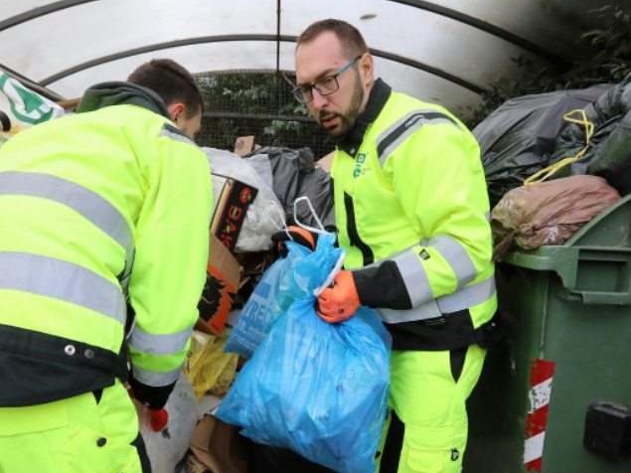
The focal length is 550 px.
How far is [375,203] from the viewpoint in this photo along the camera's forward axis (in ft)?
5.85

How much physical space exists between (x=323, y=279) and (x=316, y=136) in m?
5.88

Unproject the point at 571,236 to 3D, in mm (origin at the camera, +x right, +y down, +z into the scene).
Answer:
(771, -2, 1695)

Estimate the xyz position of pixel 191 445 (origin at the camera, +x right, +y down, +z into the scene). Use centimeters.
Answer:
(-49, 82, 217)

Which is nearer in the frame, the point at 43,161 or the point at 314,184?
the point at 43,161

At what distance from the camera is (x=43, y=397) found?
108 cm

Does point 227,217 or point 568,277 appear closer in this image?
point 568,277

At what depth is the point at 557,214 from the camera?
172 centimetres

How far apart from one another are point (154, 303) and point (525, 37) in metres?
4.81

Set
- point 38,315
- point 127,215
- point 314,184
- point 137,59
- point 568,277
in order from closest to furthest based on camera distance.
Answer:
1. point 38,315
2. point 127,215
3. point 568,277
4. point 314,184
5. point 137,59

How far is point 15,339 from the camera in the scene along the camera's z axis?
3.53ft

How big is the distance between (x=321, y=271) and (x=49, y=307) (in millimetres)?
819

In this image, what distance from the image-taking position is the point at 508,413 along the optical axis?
1.88 m

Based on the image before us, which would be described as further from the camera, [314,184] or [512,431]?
[314,184]

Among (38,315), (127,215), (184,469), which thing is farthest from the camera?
(184,469)

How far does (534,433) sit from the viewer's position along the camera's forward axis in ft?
5.75

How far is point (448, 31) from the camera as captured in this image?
17.0ft

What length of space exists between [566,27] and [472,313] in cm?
408

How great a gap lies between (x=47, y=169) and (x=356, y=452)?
3.68ft

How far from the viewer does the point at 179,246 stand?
136 centimetres

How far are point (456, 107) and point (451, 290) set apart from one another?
5.10 m

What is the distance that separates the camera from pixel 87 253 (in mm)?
1190

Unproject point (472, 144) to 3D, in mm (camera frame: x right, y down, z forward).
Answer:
(490, -287, 1749)
